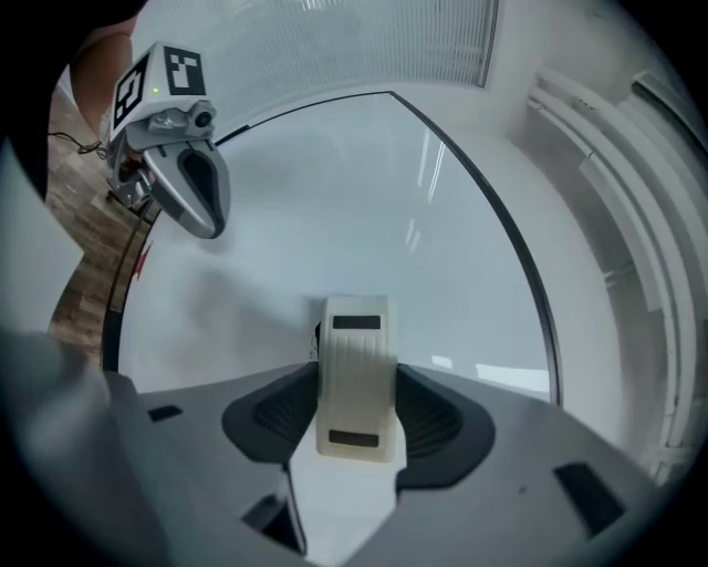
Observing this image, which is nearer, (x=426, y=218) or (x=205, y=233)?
(x=205, y=233)

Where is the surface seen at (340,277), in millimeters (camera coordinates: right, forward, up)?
(-16, 170, 6)

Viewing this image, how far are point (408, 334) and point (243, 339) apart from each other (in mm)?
175

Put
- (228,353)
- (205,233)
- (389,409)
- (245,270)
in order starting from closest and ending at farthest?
(389,409) < (205,233) < (228,353) < (245,270)

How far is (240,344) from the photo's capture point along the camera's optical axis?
0.526 feet

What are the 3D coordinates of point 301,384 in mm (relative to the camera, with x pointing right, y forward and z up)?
(-28, 76, -52)

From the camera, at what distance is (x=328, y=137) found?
0.955ft

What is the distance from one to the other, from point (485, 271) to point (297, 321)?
20.1 cm

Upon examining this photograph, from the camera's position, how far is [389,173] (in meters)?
0.217

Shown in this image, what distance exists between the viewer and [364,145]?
0.844ft

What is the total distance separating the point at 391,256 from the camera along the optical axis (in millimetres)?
170

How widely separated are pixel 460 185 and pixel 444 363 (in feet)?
0.753

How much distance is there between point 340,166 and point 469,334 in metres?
0.291

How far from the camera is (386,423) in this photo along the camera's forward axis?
83 millimetres

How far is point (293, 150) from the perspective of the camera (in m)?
0.292

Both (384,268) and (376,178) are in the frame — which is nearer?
(384,268)

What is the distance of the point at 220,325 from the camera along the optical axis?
0.565ft

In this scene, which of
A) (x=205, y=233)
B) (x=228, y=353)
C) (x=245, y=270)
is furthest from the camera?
(x=245, y=270)

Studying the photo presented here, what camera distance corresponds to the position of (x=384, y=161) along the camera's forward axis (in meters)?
0.230

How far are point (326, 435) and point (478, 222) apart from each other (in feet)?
0.838

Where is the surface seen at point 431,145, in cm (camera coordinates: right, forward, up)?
(13.8, 23.6, 24.9)

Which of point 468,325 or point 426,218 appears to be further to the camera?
point 426,218

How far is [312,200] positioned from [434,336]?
22.4 cm
